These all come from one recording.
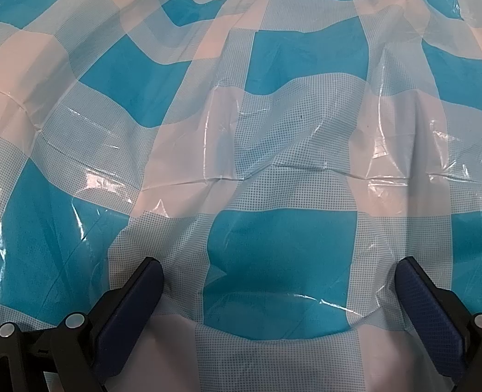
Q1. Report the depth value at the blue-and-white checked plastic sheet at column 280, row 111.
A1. 0.094 meters.

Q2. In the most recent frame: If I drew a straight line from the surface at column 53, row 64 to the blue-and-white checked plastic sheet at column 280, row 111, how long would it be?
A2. 0.114 meters.

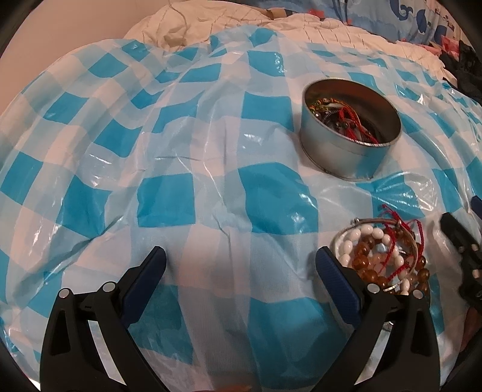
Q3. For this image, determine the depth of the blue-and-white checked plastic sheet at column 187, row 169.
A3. 0.156 meters.

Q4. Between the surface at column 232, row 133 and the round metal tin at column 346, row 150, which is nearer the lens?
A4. The round metal tin at column 346, row 150.

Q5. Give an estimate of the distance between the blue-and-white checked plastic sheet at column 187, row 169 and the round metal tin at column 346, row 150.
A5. 0.132 meters.

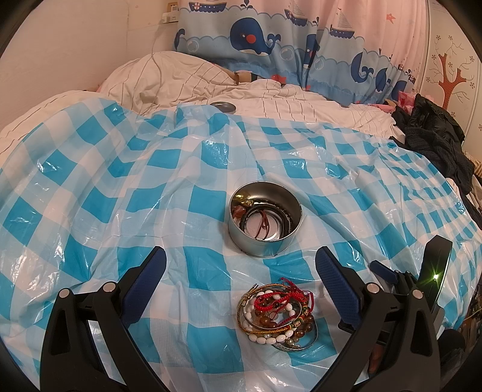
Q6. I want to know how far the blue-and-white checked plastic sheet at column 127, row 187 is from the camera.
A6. 0.287 meters.

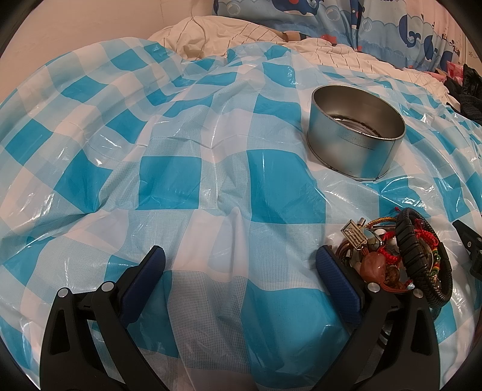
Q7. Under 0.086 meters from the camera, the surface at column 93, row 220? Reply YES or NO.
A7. NO.

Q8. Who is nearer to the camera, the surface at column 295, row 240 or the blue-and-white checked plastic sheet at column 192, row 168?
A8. The surface at column 295, row 240.

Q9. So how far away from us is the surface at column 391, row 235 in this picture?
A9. 0.093 meters.

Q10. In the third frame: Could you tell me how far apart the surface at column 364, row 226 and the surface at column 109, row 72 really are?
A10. 1.161 meters.

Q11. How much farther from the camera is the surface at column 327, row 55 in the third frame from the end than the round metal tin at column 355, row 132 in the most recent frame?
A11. 0.218 meters.

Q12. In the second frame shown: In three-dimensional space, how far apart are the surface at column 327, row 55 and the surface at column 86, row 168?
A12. 0.540 meters.

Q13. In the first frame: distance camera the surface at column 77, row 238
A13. 0.104 meters.

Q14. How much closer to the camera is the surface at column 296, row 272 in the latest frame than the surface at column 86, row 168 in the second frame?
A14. 0.058 meters.

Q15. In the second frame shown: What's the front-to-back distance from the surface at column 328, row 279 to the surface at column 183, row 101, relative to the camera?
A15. 0.102 meters.

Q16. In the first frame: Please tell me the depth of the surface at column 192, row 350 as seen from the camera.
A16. 0.089 meters.

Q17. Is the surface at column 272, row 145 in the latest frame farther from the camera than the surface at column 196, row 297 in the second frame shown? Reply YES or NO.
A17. YES.

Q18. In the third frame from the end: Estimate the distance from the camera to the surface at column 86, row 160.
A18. 0.154 meters.

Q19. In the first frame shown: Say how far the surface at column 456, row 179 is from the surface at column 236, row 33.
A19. 0.122 meters.

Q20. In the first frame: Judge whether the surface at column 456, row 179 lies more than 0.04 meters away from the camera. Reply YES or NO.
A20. YES.

